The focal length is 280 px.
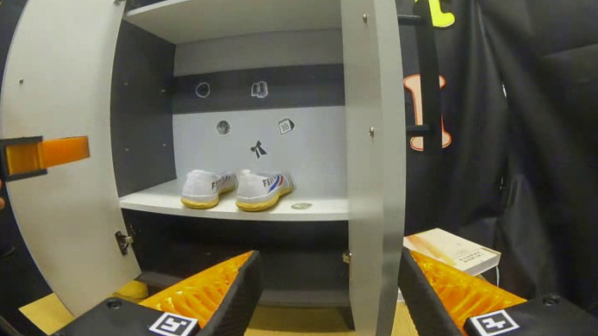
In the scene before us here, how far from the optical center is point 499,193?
0.84m

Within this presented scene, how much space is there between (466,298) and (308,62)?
66.2cm

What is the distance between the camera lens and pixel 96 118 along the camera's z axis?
1.340ft

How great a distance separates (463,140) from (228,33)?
879 mm

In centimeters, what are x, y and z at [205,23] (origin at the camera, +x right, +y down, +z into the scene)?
(-23.1, -37.1, 53.3)

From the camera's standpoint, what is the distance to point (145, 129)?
0.58 m

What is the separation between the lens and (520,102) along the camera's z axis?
683 mm

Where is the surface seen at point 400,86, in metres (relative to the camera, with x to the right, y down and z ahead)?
(0.061, -0.055, 0.151)

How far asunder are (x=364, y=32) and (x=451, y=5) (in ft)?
3.37

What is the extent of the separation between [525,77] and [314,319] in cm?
101.3

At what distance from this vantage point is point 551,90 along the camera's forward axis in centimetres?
52.5

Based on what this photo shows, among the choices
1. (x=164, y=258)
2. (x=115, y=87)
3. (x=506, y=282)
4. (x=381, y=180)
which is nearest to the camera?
(x=381, y=180)

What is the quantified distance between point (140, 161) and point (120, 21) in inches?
14.05

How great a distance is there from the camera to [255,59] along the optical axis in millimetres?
648

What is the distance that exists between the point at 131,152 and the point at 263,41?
447mm

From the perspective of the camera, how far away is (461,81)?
84.3 cm

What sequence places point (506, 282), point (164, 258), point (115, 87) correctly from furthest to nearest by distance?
point (506, 282), point (164, 258), point (115, 87)

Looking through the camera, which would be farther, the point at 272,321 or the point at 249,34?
the point at 249,34

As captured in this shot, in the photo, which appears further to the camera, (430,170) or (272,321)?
(430,170)

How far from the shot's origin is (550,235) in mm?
604

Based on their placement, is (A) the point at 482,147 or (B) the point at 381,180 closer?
(B) the point at 381,180

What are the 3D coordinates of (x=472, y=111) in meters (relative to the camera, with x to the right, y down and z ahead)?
(0.636, -0.224, 0.846)

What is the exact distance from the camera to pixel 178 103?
2.256 feet
